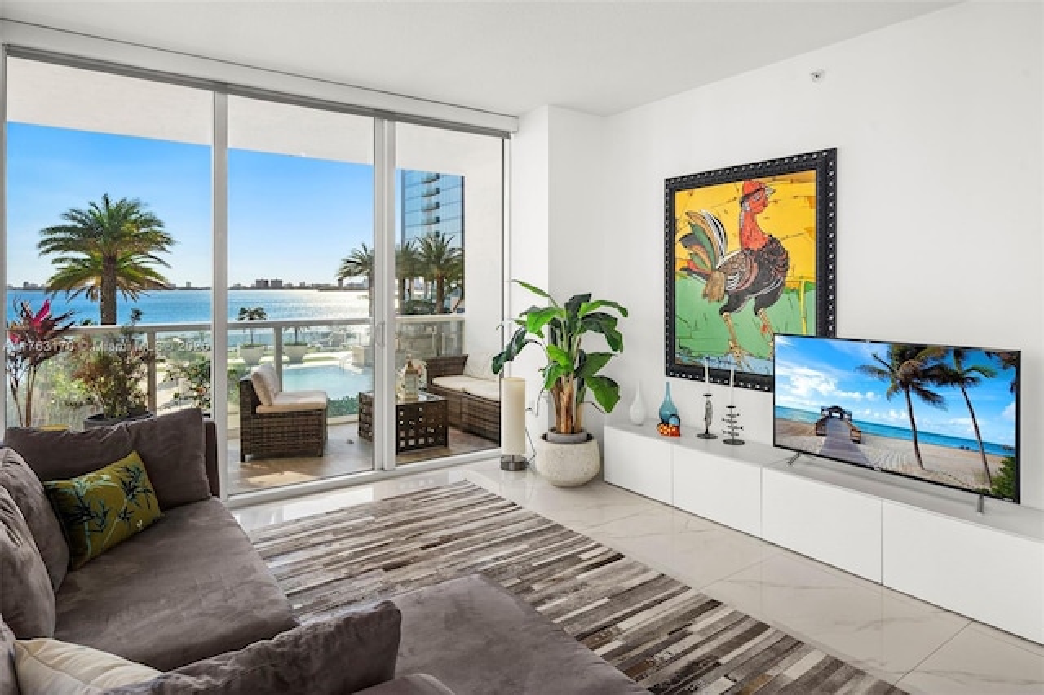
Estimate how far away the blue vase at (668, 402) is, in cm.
434.4
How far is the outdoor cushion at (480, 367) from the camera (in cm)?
502.7
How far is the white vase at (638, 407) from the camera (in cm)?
452.7
